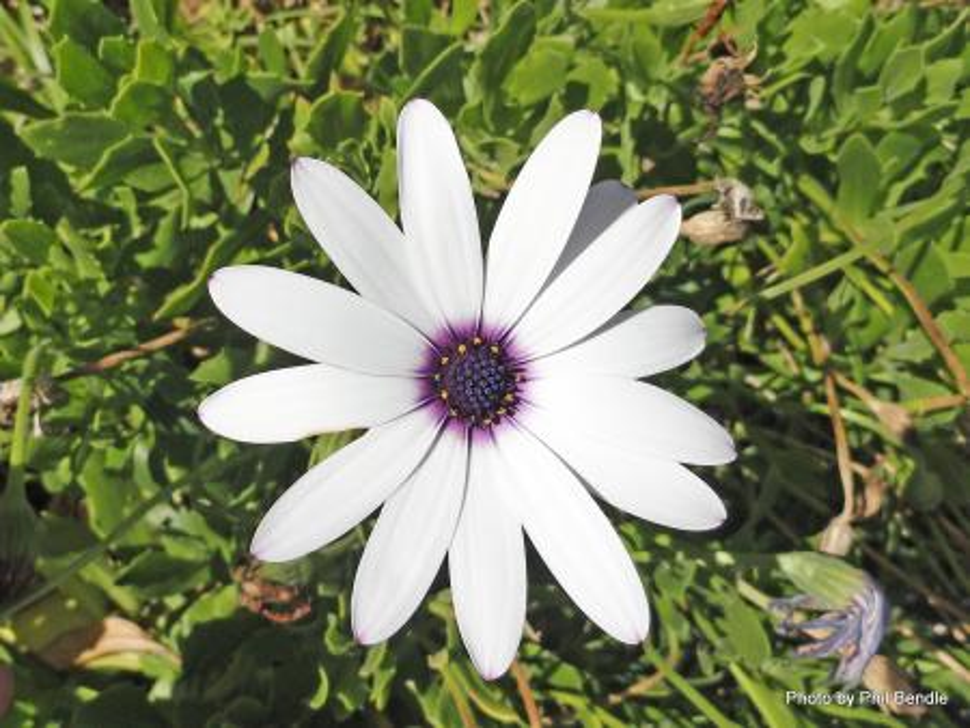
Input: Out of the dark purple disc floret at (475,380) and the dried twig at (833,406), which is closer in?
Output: the dark purple disc floret
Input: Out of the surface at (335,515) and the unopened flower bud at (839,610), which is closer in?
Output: the surface at (335,515)
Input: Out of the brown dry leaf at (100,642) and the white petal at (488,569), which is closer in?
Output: the white petal
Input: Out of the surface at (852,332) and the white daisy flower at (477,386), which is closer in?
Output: the white daisy flower at (477,386)
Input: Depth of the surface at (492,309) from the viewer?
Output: 18.7cm
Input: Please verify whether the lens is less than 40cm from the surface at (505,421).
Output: yes
